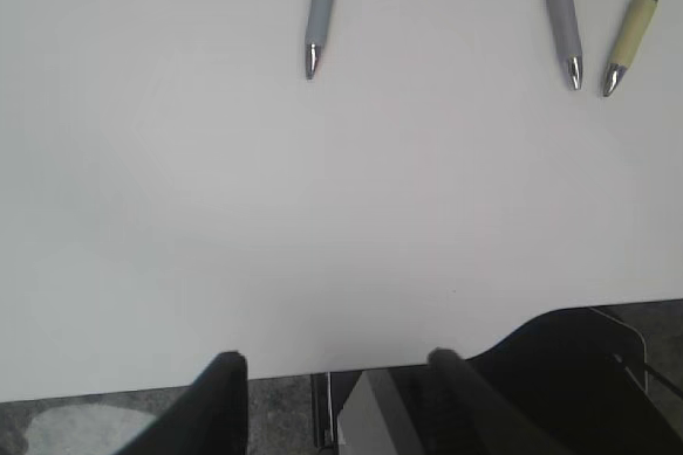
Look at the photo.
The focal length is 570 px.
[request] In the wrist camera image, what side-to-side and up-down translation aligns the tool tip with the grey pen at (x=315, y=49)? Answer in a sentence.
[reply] Adjust 0.4 inches to the left and 2.3 inches up.
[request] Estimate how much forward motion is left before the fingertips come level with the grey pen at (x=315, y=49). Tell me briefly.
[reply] Still 8.4 inches.
